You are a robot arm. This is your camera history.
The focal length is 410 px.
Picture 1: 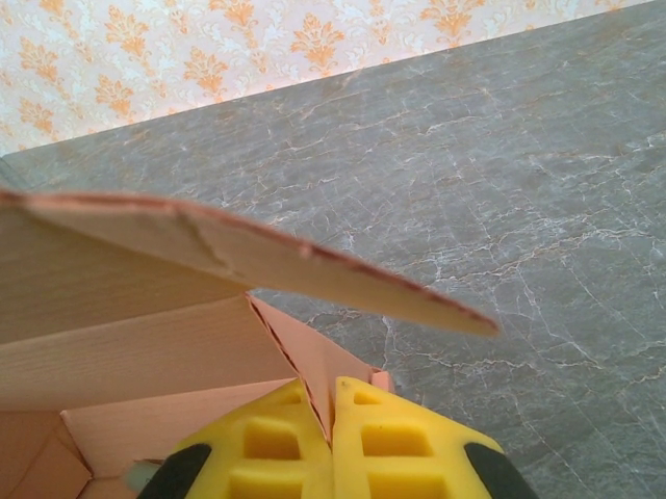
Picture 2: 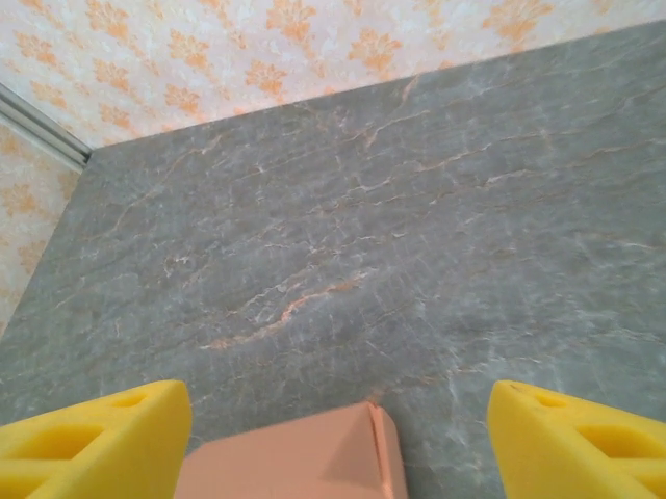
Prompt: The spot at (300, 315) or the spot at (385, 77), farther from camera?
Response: the spot at (385, 77)

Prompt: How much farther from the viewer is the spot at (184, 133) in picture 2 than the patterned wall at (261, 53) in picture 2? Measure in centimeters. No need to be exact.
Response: roughly 12 centimeters

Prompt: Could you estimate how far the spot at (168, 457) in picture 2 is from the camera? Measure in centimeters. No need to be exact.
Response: roughly 8 centimeters

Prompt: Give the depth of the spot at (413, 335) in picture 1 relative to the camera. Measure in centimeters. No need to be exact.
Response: roughly 20 centimeters

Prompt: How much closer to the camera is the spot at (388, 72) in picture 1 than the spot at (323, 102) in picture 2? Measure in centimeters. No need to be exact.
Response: 8 centimeters

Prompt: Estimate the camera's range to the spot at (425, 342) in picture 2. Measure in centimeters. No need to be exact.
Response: roughly 32 centimeters

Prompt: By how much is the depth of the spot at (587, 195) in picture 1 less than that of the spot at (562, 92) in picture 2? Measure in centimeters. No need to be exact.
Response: 14 centimeters

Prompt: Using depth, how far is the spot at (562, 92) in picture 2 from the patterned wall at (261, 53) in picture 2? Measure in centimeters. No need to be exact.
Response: roughly 32 centimeters

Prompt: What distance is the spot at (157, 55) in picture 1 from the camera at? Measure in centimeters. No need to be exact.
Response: roughly 48 centimeters

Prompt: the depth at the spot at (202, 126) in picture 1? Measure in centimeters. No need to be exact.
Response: roughly 46 centimeters

